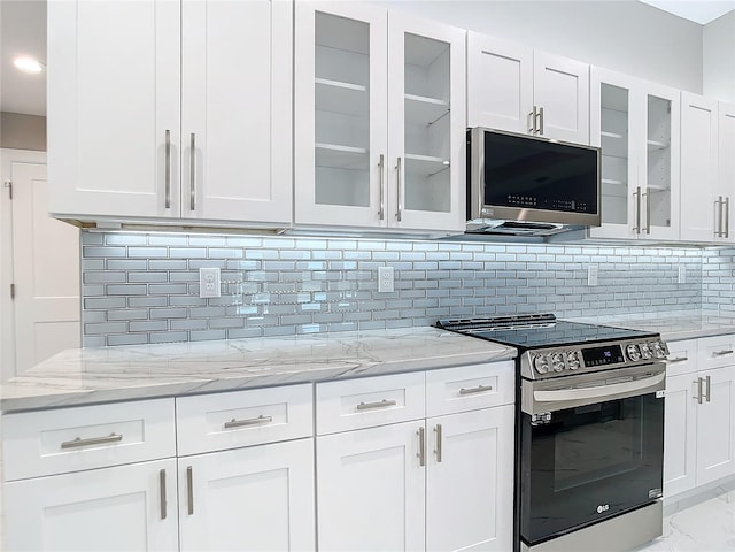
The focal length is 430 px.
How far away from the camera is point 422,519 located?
62.6 inches

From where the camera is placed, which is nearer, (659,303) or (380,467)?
(380,467)

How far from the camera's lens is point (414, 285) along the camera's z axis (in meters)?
2.29

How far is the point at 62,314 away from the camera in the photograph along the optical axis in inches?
143

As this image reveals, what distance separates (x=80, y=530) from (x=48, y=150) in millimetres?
1164

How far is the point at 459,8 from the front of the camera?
240cm

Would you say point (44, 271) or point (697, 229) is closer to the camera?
point (697, 229)

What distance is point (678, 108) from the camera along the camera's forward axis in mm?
2623

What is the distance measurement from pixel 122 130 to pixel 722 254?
391 centimetres

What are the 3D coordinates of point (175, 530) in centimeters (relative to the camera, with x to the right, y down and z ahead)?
(-56, 75, 125)

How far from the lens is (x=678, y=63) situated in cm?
314

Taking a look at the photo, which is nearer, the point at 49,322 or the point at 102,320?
the point at 102,320

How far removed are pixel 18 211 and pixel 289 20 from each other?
126 inches

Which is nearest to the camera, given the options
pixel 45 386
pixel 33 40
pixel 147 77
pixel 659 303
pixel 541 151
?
pixel 45 386

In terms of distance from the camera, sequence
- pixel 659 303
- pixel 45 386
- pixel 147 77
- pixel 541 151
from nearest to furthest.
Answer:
pixel 45 386 < pixel 147 77 < pixel 541 151 < pixel 659 303

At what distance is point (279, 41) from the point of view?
5.44 feet

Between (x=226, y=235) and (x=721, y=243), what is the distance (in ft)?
10.1

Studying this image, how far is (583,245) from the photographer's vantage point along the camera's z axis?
2.76 m

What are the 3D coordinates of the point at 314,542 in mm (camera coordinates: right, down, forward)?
(-178, 885, 1422)

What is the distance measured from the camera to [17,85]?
10.4 ft

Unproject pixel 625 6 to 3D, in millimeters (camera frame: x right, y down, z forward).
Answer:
(1754, -1832, 2906)

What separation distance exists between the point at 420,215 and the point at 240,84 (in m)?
0.89

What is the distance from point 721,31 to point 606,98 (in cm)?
169
